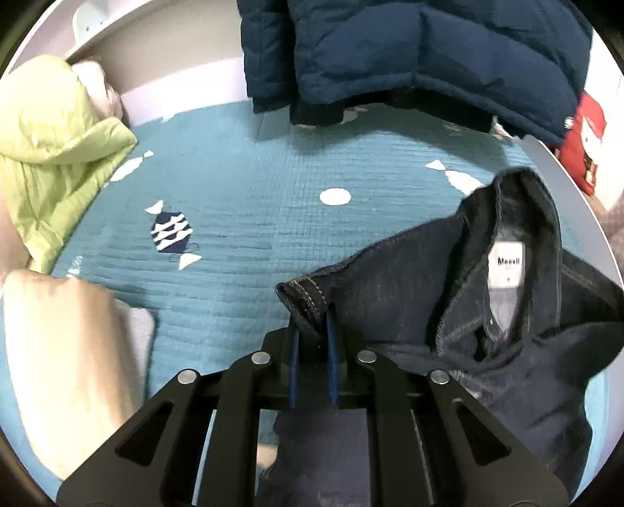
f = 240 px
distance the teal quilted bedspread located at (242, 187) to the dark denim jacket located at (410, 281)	29.4 centimetres
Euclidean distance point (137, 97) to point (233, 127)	42.5 centimetres
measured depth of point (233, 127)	46.5 centimetres
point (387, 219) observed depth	31.1 centimetres
